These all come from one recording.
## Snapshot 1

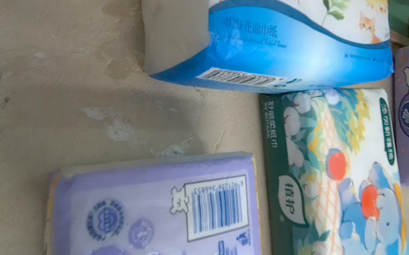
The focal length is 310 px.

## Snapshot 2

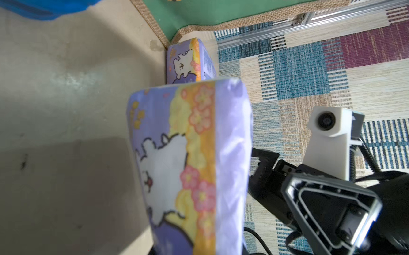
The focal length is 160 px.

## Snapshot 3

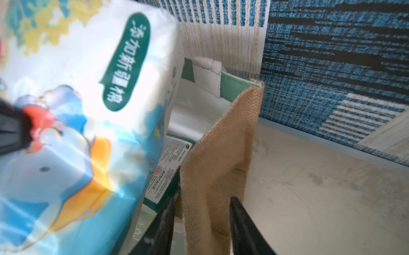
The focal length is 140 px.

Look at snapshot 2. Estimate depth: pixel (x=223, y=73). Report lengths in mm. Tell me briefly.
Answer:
The camera sees pixel (x=223, y=73) at a depth of 742 millimetres.
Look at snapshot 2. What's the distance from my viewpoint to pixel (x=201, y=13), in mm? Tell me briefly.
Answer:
Pixel (x=201, y=13) sits 203 millimetres from the camera.
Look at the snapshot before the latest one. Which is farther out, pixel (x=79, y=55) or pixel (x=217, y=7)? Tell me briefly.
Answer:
As for pixel (x=79, y=55) and pixel (x=217, y=7), the farther away is pixel (x=217, y=7).
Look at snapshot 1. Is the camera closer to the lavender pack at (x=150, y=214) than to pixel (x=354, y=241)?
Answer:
Yes
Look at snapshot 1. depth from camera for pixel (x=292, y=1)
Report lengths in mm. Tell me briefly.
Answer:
Looking through the camera, pixel (x=292, y=1) is about 144 millimetres away.
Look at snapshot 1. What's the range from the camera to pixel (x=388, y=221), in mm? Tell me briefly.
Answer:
Pixel (x=388, y=221) sits 212 millimetres from the camera.
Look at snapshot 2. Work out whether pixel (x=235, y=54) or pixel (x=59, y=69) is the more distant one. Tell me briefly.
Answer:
For pixel (x=235, y=54) versus pixel (x=59, y=69), the deeper object is pixel (x=235, y=54).
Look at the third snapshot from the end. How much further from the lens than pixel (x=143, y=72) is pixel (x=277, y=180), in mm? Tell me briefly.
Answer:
The distance from the camera to pixel (x=277, y=180) exceeds that to pixel (x=143, y=72) by 30 millimetres.
